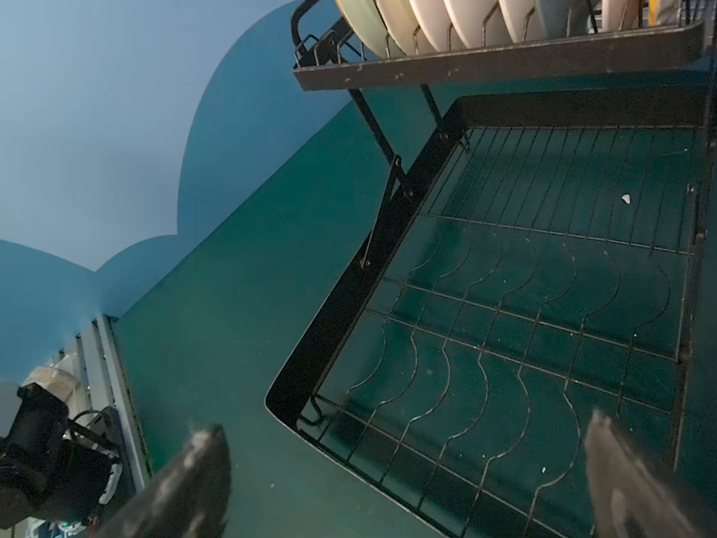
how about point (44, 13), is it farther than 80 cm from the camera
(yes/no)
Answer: No.
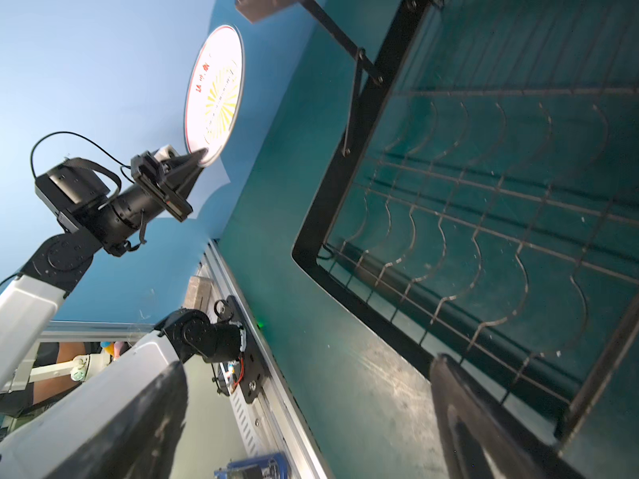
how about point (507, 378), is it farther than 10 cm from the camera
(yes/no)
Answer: Yes.
